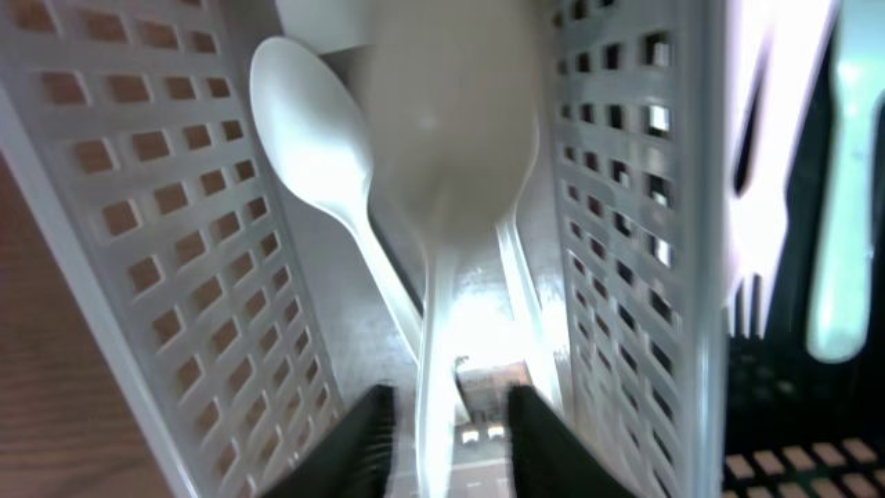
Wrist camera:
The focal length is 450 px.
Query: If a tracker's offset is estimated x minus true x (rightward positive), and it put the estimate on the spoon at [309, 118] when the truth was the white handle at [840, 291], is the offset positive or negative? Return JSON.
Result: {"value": "negative"}
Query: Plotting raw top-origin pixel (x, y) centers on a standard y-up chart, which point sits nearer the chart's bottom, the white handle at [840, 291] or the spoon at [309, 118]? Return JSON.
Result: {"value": "the spoon"}
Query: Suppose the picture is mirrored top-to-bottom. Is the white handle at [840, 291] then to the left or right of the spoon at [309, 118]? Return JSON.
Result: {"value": "right"}
